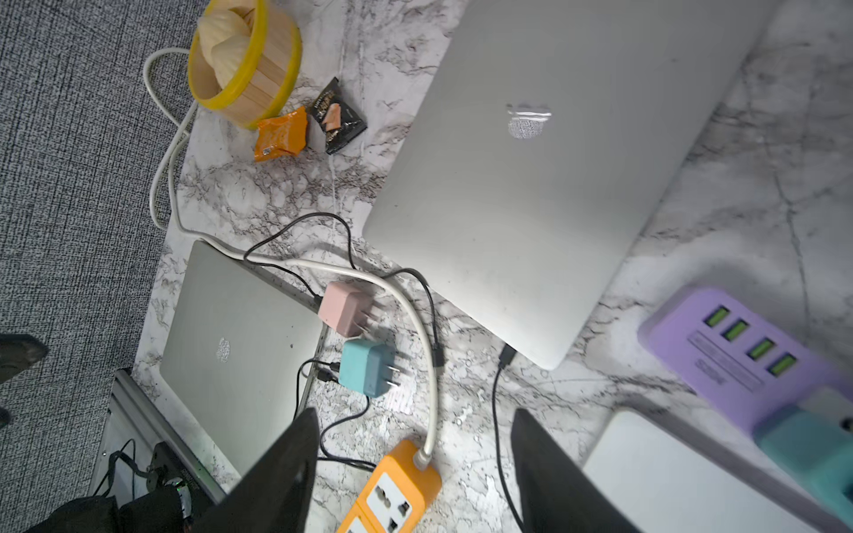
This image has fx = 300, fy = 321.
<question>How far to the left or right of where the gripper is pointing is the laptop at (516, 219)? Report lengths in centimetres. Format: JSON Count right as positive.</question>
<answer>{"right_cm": 8.0}</answer>
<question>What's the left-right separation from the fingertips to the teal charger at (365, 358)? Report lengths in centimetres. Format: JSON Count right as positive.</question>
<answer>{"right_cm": -4.9}</answer>
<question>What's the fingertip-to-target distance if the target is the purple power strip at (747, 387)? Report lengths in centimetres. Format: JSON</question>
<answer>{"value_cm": 18.9}</answer>
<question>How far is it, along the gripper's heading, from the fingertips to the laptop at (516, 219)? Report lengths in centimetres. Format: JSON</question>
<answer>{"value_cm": 16.9}</answer>
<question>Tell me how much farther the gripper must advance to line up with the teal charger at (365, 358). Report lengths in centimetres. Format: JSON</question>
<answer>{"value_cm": 14.7}</answer>
